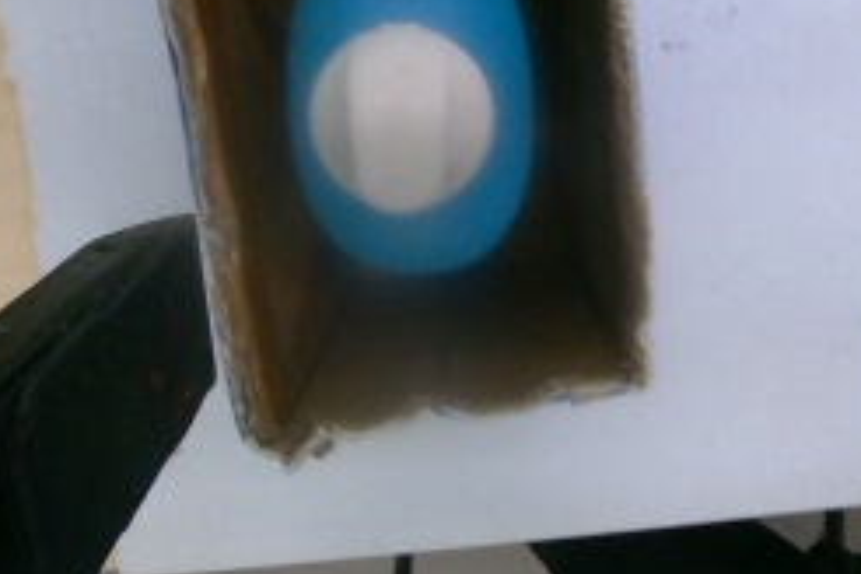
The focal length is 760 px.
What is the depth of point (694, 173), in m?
0.33
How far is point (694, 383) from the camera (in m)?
0.34
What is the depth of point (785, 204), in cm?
33.5
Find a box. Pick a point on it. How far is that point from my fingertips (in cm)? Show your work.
Where the fingertips would meet: pixel (537, 247), depth: about 11.4 cm
Box: pixel (355, 344), depth: about 21.6 cm
Ahead = object depth - fingertip depth = 21.6 - 11.4 = 10.2 cm
Right of the fingertips: about -4.3 cm
Down from the fingertips: about 3.4 cm
Straight-line distance = sqrt(ahead^2 + right^2 + down^2) = sqrt(10.2^2 + (-4.3)^2 + 3.4^2) = 11.6 cm
